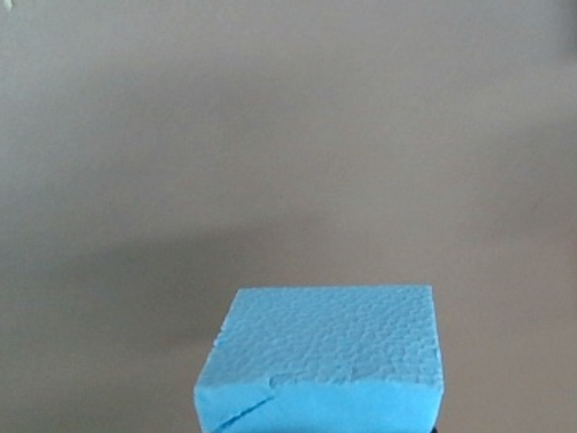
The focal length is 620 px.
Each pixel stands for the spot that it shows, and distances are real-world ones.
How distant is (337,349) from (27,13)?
28.1 cm

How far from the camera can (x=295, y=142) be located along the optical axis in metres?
0.36

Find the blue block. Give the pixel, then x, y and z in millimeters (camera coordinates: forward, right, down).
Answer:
[322, 400], at (137, 8, 41)

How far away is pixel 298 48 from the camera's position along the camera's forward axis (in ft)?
1.12

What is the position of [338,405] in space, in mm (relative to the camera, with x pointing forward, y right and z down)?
(136, 11, 42)

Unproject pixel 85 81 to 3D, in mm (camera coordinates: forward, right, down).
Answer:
(356, -110, -74)

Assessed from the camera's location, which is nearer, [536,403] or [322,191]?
[322,191]

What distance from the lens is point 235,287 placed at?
0.40 metres

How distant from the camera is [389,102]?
1.143 feet

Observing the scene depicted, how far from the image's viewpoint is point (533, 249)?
0.37m

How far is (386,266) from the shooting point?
385 millimetres

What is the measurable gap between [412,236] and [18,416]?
0.29 meters

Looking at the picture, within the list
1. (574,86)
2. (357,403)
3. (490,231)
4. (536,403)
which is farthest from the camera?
(536,403)

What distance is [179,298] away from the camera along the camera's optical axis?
0.40m

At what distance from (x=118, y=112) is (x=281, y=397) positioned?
26.1 centimetres

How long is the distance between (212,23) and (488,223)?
198 mm

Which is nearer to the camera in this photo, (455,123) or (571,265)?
(455,123)

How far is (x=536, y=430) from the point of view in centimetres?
42.5
